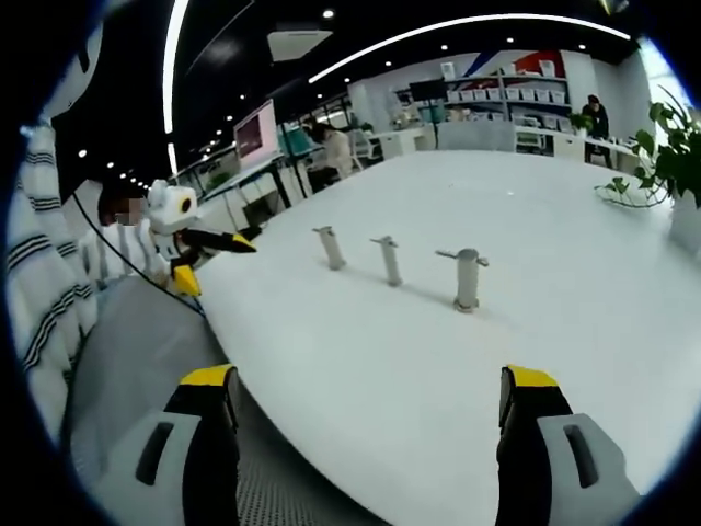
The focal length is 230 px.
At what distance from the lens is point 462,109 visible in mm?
3843

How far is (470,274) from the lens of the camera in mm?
192

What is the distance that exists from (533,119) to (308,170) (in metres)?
4.092

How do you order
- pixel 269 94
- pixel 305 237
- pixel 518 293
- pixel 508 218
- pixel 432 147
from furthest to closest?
pixel 432 147
pixel 269 94
pixel 305 237
pixel 508 218
pixel 518 293

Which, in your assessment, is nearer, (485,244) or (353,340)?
(353,340)

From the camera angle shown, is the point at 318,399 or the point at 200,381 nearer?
the point at 200,381

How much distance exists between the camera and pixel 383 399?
0.167 meters

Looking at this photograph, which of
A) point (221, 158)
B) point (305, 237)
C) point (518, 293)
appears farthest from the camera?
point (221, 158)

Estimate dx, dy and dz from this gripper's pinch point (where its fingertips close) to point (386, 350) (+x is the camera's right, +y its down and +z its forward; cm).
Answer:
(1.9, 1.6, 8.3)

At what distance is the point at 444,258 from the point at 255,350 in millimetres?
269

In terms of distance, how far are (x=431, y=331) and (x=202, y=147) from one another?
5815 millimetres

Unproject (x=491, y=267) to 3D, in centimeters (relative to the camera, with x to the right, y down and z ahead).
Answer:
(16.2, 0.1, 25.9)

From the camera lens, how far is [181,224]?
27.3cm

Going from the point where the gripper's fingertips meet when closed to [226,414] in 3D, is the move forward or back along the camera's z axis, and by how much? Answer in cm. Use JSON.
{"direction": "back", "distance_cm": 6.1}

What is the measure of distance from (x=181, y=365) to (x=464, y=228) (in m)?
0.447

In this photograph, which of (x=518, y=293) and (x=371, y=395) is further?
(x=518, y=293)

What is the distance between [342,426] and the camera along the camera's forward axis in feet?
0.501

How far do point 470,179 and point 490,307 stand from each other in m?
0.479

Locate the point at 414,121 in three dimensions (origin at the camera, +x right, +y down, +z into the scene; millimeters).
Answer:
(1052, -2922, 3904)

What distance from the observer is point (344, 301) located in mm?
281

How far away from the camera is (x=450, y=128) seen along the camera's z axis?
987 millimetres

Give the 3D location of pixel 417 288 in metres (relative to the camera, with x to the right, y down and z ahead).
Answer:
(0.066, 0.025, 0.266)

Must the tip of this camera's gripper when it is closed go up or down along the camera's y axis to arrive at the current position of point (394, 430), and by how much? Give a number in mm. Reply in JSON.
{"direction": "down", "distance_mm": 60}

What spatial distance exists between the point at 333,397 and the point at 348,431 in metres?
0.036

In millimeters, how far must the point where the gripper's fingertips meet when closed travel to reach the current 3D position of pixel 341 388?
77

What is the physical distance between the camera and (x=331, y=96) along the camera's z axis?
464.8 cm

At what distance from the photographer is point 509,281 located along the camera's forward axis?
231mm
